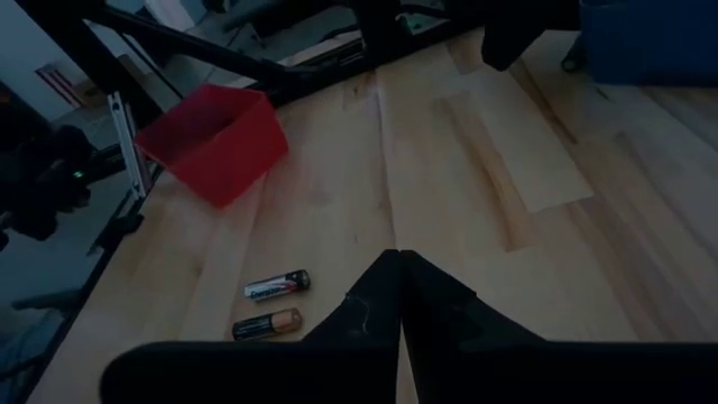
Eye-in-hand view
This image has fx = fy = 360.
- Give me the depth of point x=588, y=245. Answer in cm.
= 21.0
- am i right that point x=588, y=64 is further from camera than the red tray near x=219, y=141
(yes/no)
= No.
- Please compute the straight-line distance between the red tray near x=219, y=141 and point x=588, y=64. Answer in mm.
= 338
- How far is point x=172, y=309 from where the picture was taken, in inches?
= 12.4
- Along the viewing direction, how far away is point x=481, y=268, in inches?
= 8.9
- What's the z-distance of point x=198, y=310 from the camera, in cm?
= 30.1
